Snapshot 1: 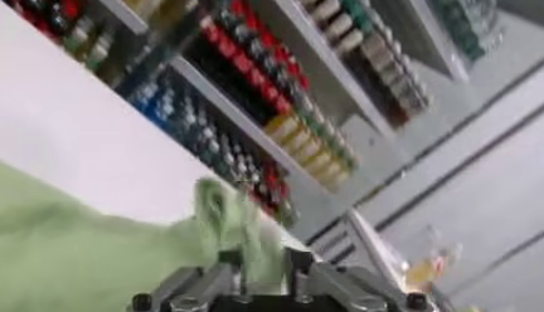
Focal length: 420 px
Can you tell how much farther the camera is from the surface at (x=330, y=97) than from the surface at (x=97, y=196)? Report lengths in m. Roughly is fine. around 1.5 m
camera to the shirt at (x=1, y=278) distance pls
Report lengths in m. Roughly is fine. around 0.2 m
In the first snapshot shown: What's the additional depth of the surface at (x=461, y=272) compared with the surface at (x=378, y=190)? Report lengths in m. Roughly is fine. around 1.7 m
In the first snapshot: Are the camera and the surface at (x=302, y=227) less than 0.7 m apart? no
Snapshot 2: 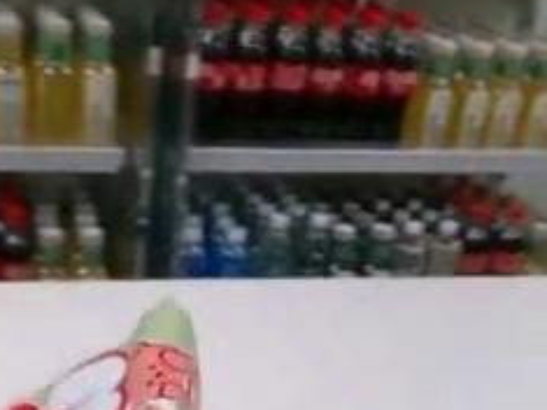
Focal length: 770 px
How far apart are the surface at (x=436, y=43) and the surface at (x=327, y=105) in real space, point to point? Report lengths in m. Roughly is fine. around 0.2 m
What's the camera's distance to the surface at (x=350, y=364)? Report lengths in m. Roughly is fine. around 0.5 m
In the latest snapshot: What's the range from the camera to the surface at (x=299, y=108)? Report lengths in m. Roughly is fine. around 1.4 m
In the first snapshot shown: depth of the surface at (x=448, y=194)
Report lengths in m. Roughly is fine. around 2.8 m
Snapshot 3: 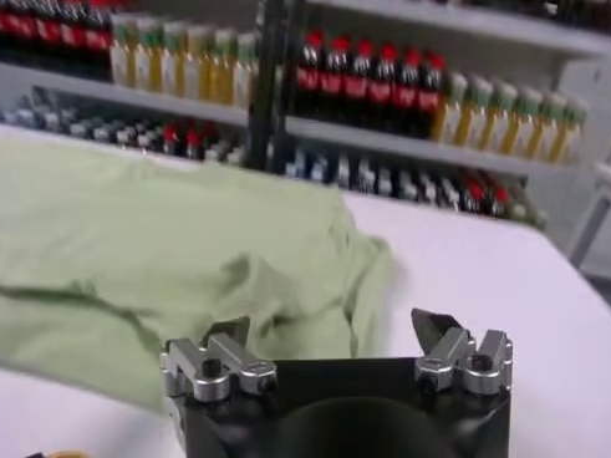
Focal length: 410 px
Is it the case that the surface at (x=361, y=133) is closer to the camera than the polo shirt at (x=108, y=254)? no
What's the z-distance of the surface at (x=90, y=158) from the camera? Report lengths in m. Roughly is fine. around 0.5 m
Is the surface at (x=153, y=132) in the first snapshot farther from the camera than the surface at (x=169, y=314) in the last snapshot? yes
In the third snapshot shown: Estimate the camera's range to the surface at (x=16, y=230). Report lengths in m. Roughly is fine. around 0.4 m
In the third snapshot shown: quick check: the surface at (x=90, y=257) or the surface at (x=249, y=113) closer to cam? the surface at (x=90, y=257)
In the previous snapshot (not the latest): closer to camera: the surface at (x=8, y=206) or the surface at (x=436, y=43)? the surface at (x=8, y=206)
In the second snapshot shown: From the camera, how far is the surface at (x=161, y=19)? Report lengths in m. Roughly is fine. around 1.2 m
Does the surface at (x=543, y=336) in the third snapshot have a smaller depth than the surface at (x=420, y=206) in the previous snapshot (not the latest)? yes
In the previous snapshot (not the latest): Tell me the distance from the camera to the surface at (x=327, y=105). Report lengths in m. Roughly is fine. around 1.4 m
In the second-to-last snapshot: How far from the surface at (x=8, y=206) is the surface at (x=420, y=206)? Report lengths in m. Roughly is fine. around 0.8 m
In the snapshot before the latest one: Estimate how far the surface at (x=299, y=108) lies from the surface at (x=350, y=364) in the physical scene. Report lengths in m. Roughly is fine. around 0.9 m
